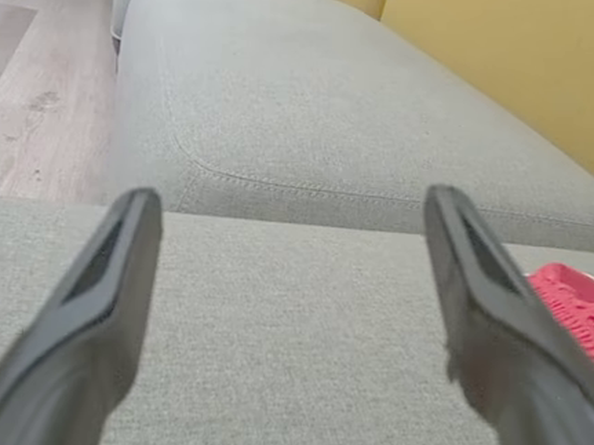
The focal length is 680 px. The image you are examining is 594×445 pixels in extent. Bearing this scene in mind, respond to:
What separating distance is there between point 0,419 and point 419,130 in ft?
2.309

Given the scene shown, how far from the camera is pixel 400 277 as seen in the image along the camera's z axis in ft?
1.312

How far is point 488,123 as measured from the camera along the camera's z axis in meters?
0.854

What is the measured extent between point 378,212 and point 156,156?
0.220 m

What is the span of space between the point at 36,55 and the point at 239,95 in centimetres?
123.4

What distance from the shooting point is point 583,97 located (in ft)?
3.066

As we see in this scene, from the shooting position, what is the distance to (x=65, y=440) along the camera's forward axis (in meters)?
0.075

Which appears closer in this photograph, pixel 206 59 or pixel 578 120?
pixel 206 59

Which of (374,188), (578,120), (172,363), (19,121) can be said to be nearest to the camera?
(172,363)

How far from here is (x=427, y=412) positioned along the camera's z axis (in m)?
0.299

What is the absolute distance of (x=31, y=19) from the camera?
200.4 cm

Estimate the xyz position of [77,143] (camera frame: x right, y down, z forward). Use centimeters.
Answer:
(-43.7, -15.7, 133.2)

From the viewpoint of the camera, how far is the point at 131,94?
88.3 cm

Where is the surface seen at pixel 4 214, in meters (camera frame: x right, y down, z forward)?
(-0.157, -0.005, 0.361)

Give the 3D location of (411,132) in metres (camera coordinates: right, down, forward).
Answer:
(0.125, -0.098, 0.732)

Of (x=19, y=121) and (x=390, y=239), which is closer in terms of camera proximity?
(x=390, y=239)

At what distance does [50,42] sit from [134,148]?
133.1 cm

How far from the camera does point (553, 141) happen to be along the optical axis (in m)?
0.982

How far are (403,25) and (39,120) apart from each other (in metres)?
0.835

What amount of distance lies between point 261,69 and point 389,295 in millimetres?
493

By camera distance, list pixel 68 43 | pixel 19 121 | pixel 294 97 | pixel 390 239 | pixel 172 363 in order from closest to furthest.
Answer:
1. pixel 172 363
2. pixel 390 239
3. pixel 294 97
4. pixel 19 121
5. pixel 68 43

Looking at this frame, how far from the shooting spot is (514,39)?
111.6 centimetres

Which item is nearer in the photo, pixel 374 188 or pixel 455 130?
pixel 374 188
